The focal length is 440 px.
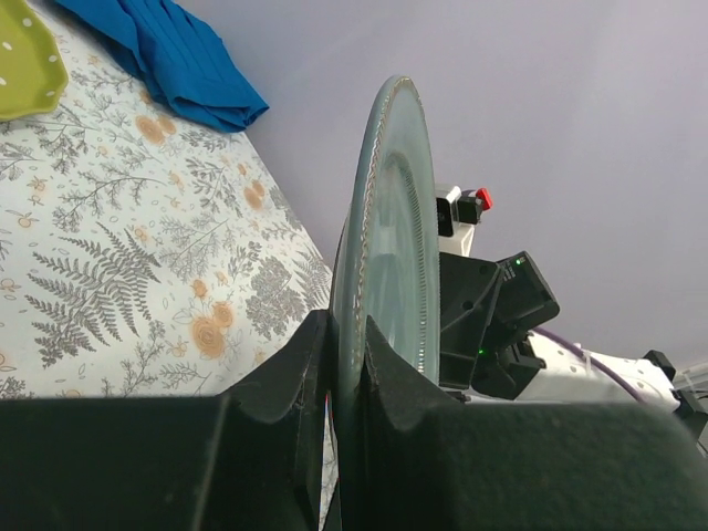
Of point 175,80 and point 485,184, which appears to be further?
point 485,184

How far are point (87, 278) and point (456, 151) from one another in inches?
22.94

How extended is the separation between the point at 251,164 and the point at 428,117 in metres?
0.30

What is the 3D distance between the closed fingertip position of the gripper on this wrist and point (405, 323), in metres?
0.10

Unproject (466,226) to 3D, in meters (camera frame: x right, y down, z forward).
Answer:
(0.106, -0.038, 0.381)

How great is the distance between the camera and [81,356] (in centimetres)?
31.8

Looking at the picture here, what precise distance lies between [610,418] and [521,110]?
2.471 ft

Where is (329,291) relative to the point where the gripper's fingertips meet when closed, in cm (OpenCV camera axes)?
(-2.6, 2.0, 59.6)

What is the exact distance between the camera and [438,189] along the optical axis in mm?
373

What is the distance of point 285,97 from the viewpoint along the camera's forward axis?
75.6cm

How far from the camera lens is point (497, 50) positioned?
0.67 meters

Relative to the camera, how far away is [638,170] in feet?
2.21

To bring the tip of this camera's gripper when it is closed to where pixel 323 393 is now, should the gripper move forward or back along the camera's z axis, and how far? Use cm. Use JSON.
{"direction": "back", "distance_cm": 3.8}

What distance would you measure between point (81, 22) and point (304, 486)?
608mm

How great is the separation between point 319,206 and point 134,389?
518 mm

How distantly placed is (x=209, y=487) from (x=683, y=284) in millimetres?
885

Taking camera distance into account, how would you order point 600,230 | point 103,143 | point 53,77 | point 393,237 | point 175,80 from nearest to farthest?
point 393,237 → point 53,77 → point 103,143 → point 175,80 → point 600,230

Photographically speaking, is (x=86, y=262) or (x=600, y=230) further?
(x=600, y=230)

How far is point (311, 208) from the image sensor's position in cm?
80.4

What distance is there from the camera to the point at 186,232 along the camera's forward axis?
0.49 meters

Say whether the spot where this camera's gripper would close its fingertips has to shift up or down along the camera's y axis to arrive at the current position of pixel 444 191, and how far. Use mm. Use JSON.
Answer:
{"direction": "up", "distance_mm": 84}

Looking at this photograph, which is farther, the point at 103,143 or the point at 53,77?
the point at 103,143

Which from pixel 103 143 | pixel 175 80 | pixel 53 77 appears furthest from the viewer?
pixel 175 80

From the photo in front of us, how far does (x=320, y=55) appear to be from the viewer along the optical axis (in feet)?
2.38

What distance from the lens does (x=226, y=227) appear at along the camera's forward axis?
565 millimetres

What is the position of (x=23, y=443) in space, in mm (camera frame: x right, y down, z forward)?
(-24, 13, 32)

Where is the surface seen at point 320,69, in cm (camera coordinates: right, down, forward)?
(-4.2, -33.9, 73.2)
